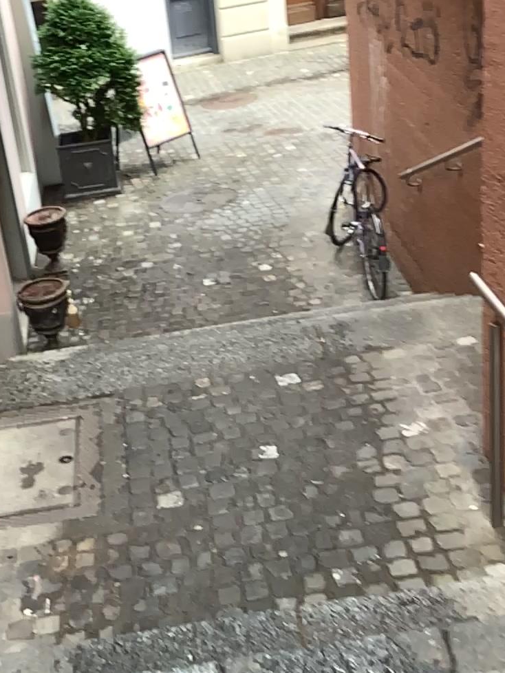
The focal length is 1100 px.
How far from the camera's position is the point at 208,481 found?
4.33m

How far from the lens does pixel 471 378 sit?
4.71 m

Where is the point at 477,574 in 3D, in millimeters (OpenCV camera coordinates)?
(691, 732, 3498)

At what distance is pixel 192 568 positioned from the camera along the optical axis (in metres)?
3.78

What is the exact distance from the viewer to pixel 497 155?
332 centimetres

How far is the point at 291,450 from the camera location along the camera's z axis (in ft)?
14.7

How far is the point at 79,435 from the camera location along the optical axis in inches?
188

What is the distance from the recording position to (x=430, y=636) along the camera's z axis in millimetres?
2996

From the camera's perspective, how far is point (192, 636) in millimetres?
3289

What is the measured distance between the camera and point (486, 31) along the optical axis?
11.2 ft
